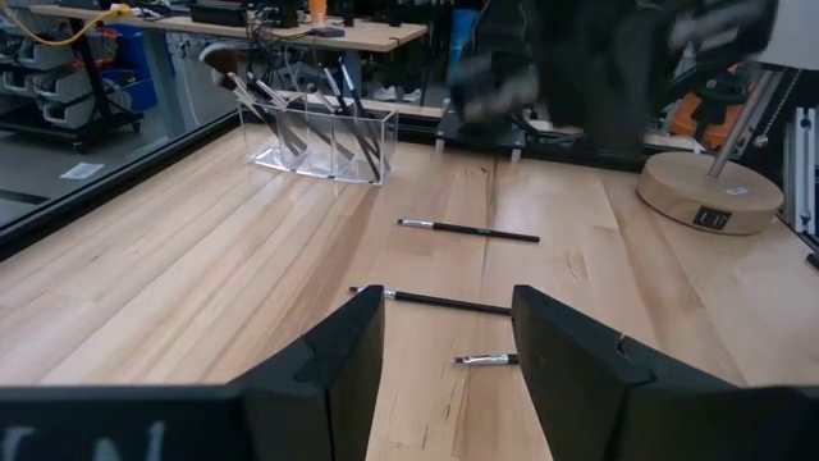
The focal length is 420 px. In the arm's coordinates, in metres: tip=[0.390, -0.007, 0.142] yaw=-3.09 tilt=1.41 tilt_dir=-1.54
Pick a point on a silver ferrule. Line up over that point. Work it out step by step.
Silver ferrule: pixel (411, 223)
Where the gripper would land: below the picture
Offset right in the picture ≈ -0.001 m
Offset up in the picture ≈ 0.287 m
Picture right, in the arm's axes = (cos(yaw), sin(yaw)) = (cos(-3.09), sin(-3.09)) = (-0.999, -0.052)
Picture up, in the arm's axes = (-sin(yaw), cos(yaw)) = (0.052, -0.999)
Move = offset right × picture right + offset up × picture up = -0.001 × (-0.999, -0.052) + 0.287 × (0.052, -0.999) = (0.016, -0.287) m
New position = tip + move = (0.390, -0.007) + (0.016, -0.287) = (0.406, -0.294) m
Distance to move = √(0.016² + (-0.287)²) = 0.287 m
Lined up before moving (within 0.02 m)? 0.287 ≥ 0.02, so no
